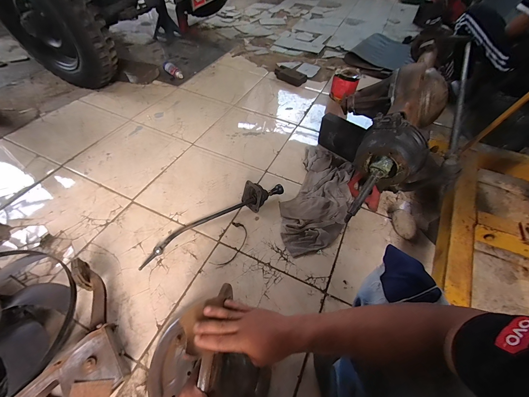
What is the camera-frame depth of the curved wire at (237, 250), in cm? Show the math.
Edge pixels: (238, 222), (220, 267)
Actual size across the line of sight ≈ 18.1 cm
Size in pixels = √((238 − 220)² + (267 − 222)²) = 48 px
Focal length ≈ 240 px
Depth = focal length × actual size / size in pixels = 240 × 18.1 / 48 = 90.5 cm
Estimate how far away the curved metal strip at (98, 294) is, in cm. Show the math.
Edge pixels: (76, 257), (97, 328)
Actual size across the line of sight ≈ 20.7 cm
Size in pixels = √((97 − 76)² + (328 − 257)²) = 74 px
Depth = focal length × actual size / size in pixels = 240 × 20.7 / 74 = 67.1 cm
